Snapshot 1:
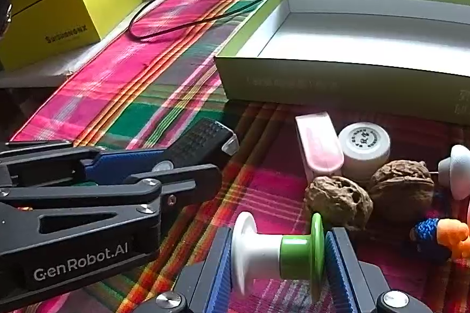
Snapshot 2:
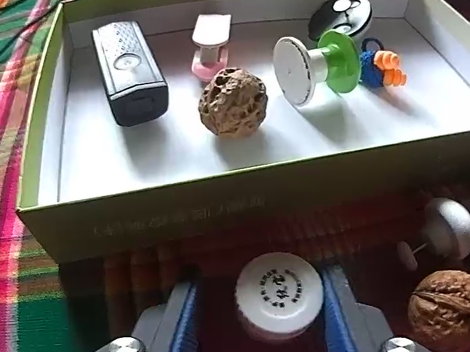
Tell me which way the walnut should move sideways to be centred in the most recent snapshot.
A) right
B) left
B)
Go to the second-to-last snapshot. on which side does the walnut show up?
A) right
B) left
A)
